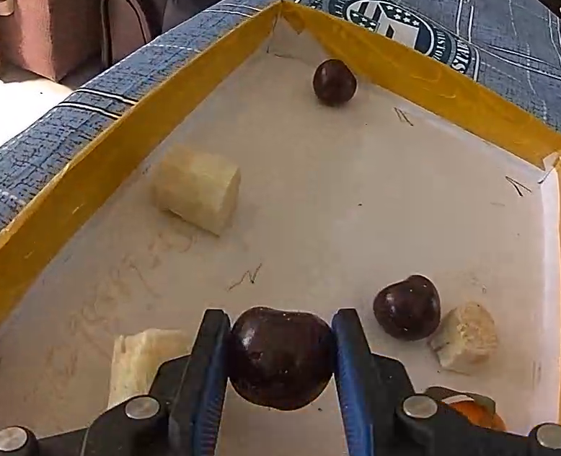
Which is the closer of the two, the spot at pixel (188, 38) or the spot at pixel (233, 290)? the spot at pixel (233, 290)
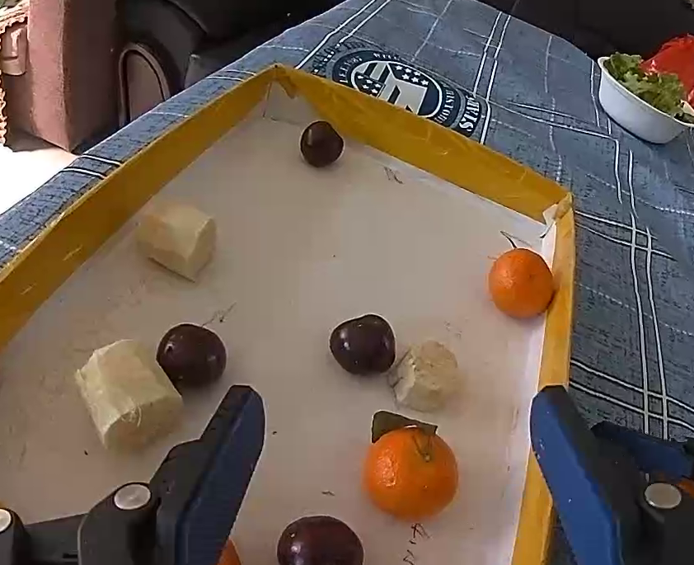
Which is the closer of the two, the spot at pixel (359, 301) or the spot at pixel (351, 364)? the spot at pixel (351, 364)
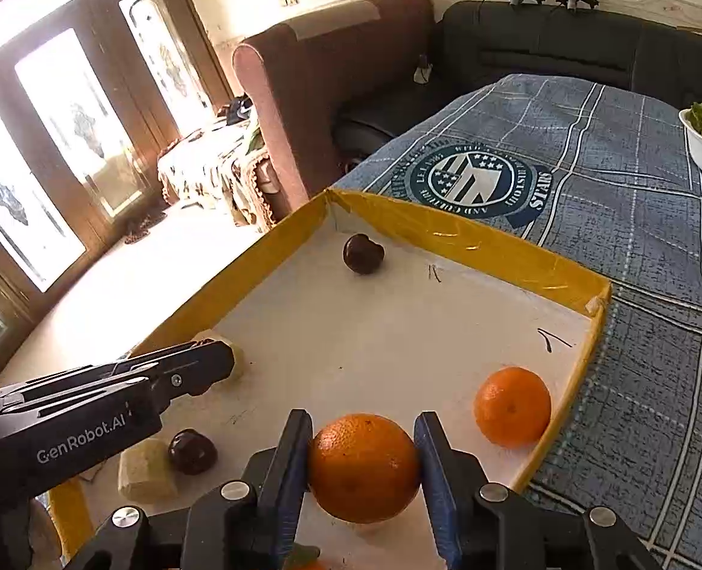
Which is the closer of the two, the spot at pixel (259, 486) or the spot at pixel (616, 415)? the spot at pixel (259, 486)
